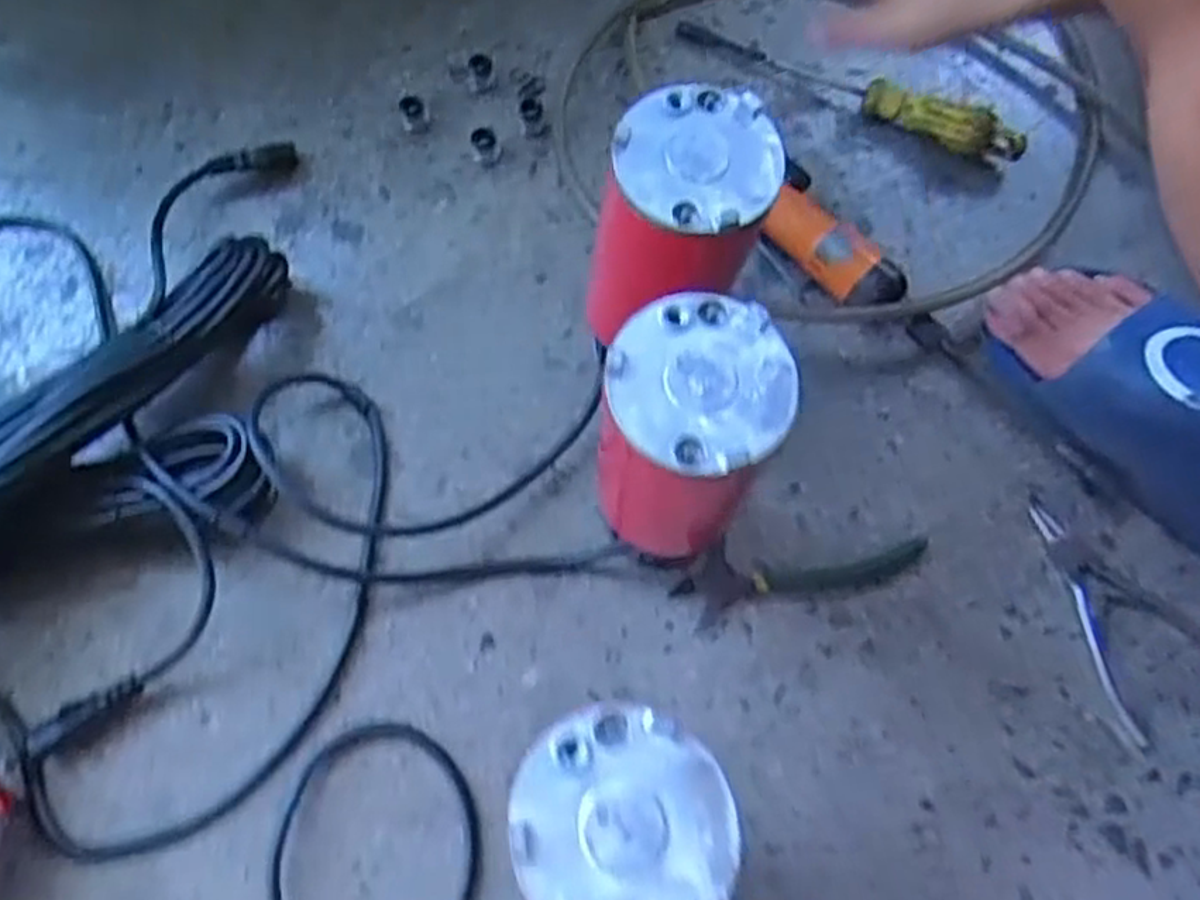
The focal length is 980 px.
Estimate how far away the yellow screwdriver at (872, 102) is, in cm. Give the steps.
Edge pixels: (676, 32), (1026, 151)
Actual span parallel to the image plane ≈ 27.2 cm
Span in pixels = √((1026 - 676)² + (151 - 32)²) = 370 px
Depth = focal length × actual span / span in pixels = 980 × 27.2 / 370 = 72.0 cm
